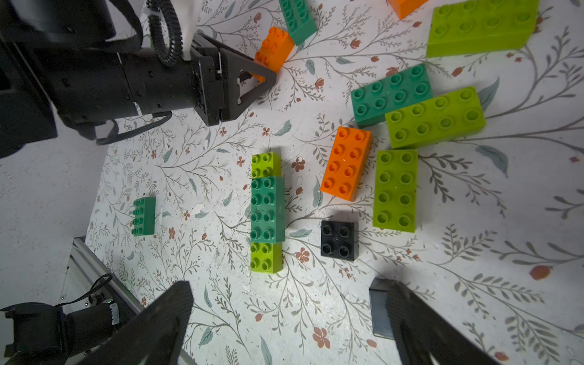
Which image half, left or right, should the arm drop a lid in so it shares a side with the lime brick seen at (394,204)?
Right.
Which is nearer to bumping into the top border of the picture: the dark green lego brick seen at (404,89) or the lime brick seen at (394,204)?
The dark green lego brick.
